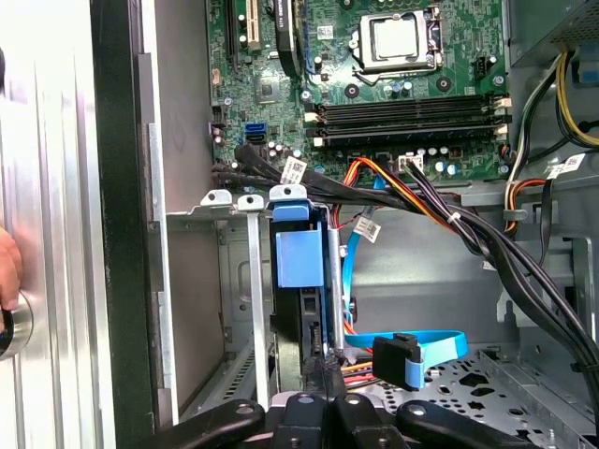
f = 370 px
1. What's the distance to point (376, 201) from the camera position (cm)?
approximately 25.5 cm
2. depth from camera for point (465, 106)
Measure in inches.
approximately 11.6 in
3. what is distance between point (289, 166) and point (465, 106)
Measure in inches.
approximately 6.3 in
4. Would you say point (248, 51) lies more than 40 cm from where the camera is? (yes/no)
no
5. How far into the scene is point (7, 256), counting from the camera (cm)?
approximately 33.6 cm
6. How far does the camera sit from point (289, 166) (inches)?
approximately 9.5 in
